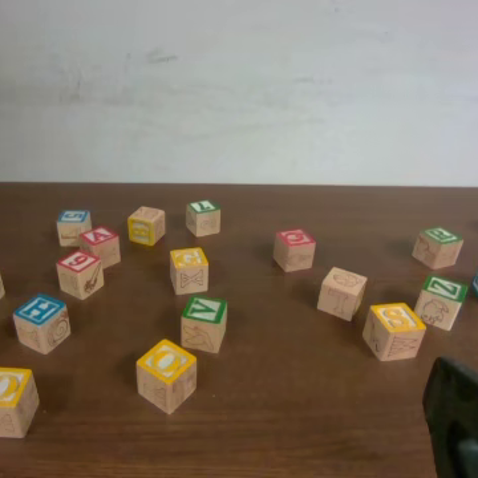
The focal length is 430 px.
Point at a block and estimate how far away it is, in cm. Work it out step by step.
Position in the image: (166, 367)
Endpoints: (149, 399), (184, 350)
Span in pixels = √((184 - 149)² + (399 - 350)²) = 60 px
True span ≈ 4.1 cm
Depth = focal length × true span / span in pixels = 430 × 4.1 / 60 = 29.4 cm
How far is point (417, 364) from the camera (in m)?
0.332
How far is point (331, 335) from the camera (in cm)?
36.1
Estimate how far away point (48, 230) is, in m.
0.512
